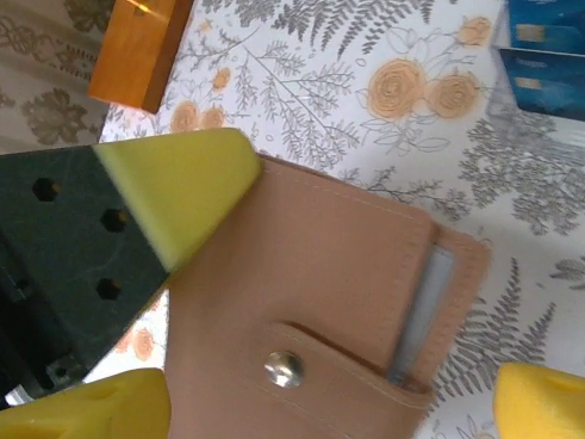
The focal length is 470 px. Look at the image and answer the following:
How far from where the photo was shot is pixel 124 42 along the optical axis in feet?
1.614

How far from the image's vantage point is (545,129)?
0.754 ft

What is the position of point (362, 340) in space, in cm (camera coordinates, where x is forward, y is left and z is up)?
(11.9, -1.8, -3.1)

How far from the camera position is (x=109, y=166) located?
112 mm

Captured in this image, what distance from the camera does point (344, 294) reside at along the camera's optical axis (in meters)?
0.121

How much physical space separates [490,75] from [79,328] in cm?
23.8

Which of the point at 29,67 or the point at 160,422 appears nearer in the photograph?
the point at 160,422

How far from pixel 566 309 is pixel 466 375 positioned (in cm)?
6.1

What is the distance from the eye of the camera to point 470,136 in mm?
256

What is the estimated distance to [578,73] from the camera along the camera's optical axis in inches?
7.28

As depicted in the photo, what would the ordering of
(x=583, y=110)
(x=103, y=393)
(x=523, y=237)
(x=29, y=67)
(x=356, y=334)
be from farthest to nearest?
(x=29, y=67), (x=523, y=237), (x=583, y=110), (x=356, y=334), (x=103, y=393)

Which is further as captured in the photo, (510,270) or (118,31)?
(118,31)

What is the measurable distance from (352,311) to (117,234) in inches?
2.41

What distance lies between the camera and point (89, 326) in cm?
11.9

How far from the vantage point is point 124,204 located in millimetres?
113

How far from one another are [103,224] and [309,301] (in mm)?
55

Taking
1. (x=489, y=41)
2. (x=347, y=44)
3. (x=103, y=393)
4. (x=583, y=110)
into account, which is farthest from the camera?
(x=347, y=44)

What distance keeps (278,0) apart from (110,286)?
32.5 centimetres

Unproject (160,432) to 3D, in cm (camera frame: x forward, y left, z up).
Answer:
(9.3, 2.6, -4.2)

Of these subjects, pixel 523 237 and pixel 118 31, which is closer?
pixel 523 237

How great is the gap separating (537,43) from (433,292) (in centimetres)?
14.4

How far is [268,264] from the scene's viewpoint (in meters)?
0.130

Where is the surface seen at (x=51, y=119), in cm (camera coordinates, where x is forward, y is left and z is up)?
(56.9, 28.5, 11.8)
